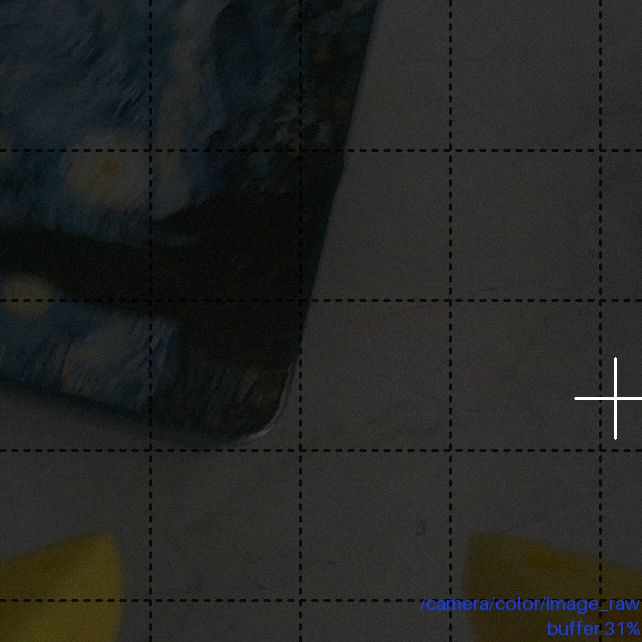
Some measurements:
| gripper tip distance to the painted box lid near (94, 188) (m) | 0.107 |
